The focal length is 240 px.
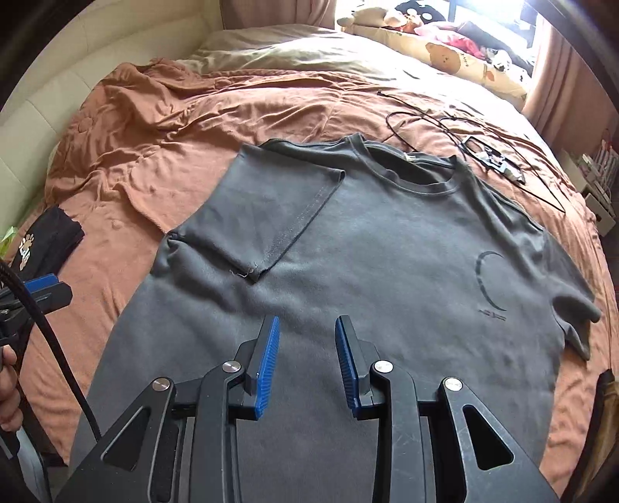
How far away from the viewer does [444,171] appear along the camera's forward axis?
0.35 meters

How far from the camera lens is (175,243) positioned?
11.02 inches

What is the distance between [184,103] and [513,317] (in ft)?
2.86

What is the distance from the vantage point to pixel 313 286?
0.834ft

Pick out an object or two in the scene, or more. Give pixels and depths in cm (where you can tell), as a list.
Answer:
- folded black garment (50, 240)
- dark grey T-shirt (368, 252): 27.8 cm

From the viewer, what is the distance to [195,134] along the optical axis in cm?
45.8

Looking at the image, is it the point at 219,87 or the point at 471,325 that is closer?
the point at 471,325

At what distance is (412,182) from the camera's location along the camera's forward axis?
339mm

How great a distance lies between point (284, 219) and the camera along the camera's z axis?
1.007 ft

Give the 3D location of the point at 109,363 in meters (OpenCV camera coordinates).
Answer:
(-0.224, 0.113, 0.191)

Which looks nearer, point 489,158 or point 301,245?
point 301,245

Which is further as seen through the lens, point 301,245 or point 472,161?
point 472,161

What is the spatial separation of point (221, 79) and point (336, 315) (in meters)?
0.81

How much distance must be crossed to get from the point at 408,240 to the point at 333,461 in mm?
260

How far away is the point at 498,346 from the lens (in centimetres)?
20.5

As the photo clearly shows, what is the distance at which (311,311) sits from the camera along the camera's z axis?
0.24 metres

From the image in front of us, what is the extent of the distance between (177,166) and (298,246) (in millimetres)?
322

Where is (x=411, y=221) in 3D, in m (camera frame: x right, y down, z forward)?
(0.142, -0.057, 0.305)
